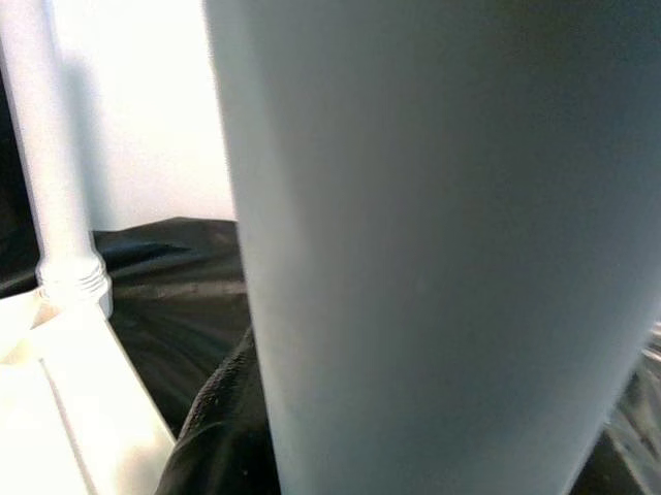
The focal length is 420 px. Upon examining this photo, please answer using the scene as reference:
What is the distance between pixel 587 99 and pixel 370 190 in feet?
0.067

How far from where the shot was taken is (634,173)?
36 mm

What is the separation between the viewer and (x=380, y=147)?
0.043m

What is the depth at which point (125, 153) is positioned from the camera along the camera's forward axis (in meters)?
0.448

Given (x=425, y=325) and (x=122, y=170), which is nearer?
(x=425, y=325)

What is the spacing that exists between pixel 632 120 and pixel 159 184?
0.497 metres

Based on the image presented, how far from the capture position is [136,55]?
40.8cm

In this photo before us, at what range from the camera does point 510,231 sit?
41mm

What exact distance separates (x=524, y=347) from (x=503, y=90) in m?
0.026

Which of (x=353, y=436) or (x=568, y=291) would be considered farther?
(x=353, y=436)

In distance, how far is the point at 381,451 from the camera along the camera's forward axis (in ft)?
0.208

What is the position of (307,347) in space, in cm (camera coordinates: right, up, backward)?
(-0.4, -1.4, -6.1)

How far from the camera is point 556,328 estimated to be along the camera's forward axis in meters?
0.042

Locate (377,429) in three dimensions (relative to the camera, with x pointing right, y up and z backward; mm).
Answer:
(6, -27, -62)

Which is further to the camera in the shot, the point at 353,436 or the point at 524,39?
the point at 353,436

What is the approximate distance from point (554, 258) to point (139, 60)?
46.7 cm

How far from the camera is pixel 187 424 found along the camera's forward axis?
0.206 feet

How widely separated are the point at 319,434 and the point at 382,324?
2.4 centimetres

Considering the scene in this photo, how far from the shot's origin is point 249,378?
6.9 centimetres

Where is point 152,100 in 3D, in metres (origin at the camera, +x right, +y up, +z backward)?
(-0.189, 0.153, -0.434)

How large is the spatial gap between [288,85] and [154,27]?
411mm

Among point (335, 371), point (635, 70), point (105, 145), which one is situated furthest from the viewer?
point (105, 145)

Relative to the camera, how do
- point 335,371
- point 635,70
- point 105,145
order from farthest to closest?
point 105,145
point 335,371
point 635,70
